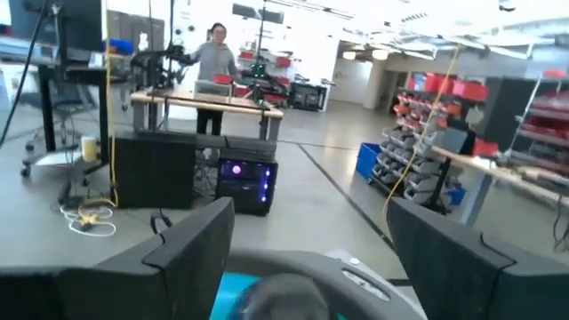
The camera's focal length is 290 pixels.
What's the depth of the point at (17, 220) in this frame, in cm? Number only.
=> 192.4
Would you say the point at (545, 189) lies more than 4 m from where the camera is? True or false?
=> false
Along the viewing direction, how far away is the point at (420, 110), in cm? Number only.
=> 292.2
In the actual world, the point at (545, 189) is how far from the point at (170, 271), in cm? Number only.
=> 229.0
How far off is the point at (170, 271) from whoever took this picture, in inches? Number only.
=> 2.4
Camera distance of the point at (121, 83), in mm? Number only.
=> 2665
